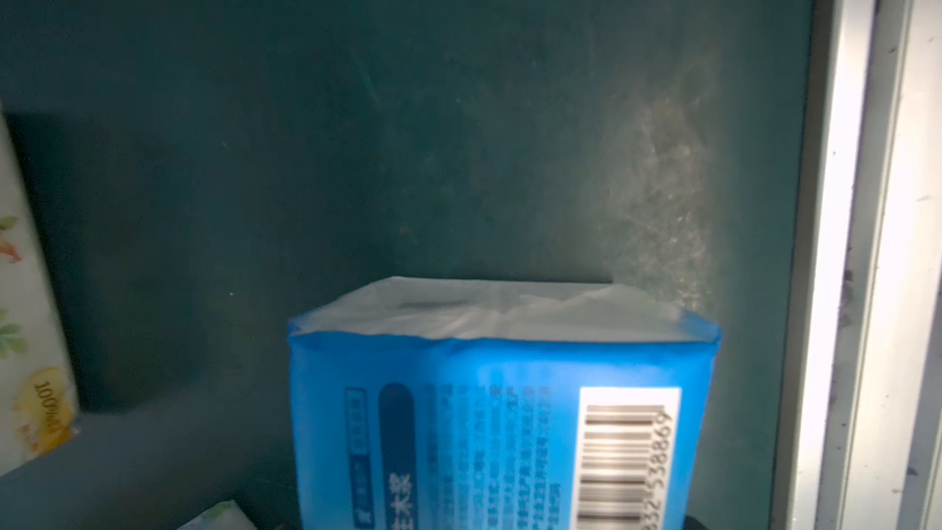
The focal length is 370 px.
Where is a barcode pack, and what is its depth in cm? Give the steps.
Pixel: (496, 410)
Opposite edges: (295, 449), (695, 449)
Apparent size = 695 - 295 = 400 px
True size ~ 8.3 cm
Distance from the camera = focal length * true size / apparent size = 370 * 8.3 / 400 = 7.7 cm
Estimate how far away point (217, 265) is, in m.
0.155
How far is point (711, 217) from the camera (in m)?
0.132
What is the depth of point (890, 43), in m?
0.115
